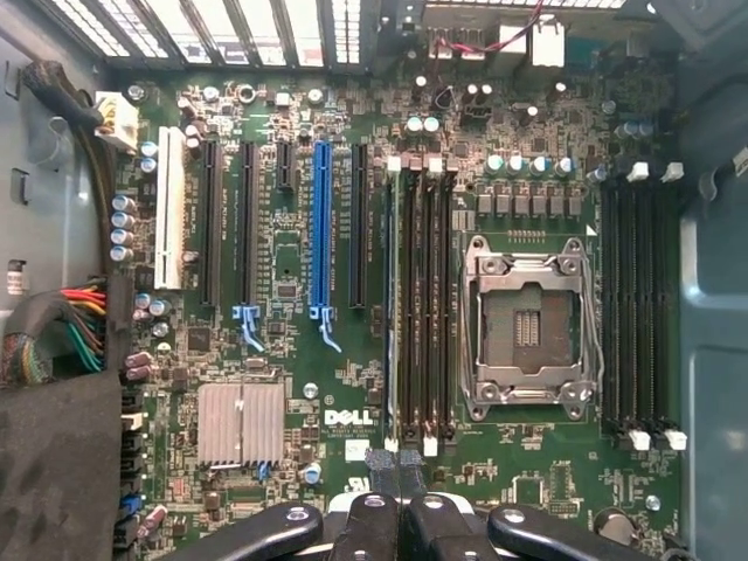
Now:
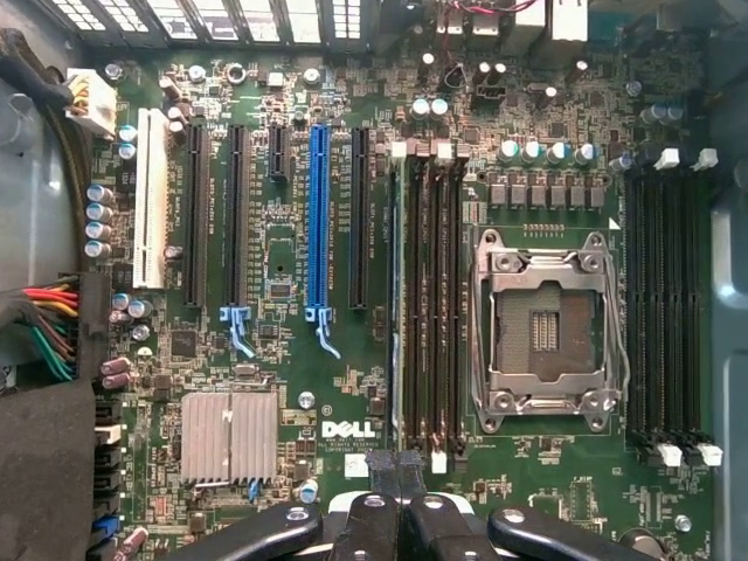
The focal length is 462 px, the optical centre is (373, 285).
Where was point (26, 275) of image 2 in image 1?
[60, 277]
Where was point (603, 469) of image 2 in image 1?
[580, 453]
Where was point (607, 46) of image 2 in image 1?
[584, 68]
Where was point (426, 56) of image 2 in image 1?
[418, 79]
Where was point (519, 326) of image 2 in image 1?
[504, 324]
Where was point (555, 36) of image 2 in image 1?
[535, 63]
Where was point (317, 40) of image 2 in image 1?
[320, 63]
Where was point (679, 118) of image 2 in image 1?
[650, 134]
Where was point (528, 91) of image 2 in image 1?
[513, 110]
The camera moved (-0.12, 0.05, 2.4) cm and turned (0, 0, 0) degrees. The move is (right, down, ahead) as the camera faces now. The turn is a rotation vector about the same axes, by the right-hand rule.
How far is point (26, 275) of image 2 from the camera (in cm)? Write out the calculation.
Match in image 1: (60, 277)
Lens distortion: small
Without the rotation = (60, 277) rotated by (0, 0, 0) degrees = (60, 277)
Parallax in x = 60 - 26 = 34 px
Pixels from centre = 60 - 373 = -313 px
Depth = (focal length * move right - pixels from centre * move ahead) / parallax = (462 * (-0.12) - (-313) * 2.4) / 34 = (-55.44 - (-751.2)) / 34 = 695.76 / 34 = 20.5 cm
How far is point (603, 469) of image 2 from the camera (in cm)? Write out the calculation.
Match in image 1: (580, 453)
Lens distortion: small
Without the rotation = (580, 453) rotated by (0, 0, 0) degrees = (580, 453)
Parallax in x = 580 - 603 = -23 px
Pixels from centre = 580 - 373 = 207 px
Depth = (focal length * move right - pixels from centre * move ahead) / parallax = (462 * (-0.12) - 207 * 2.4) / (-23) = (-55.44 - 496.8) / (-23) = -552.24 / (-23) = 24.0 cm
